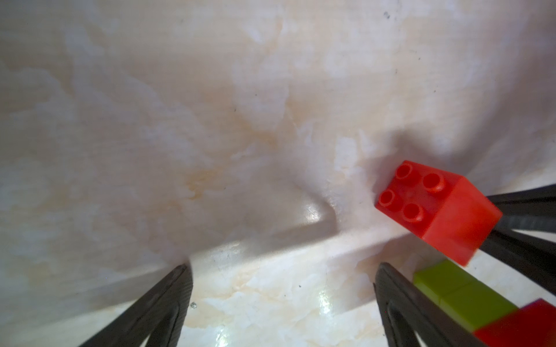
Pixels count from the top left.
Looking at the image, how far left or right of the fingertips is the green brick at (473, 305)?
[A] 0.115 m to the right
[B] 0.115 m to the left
A
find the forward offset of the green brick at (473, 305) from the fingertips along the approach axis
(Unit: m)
0.006 m
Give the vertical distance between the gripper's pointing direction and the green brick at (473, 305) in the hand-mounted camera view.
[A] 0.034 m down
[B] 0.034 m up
A
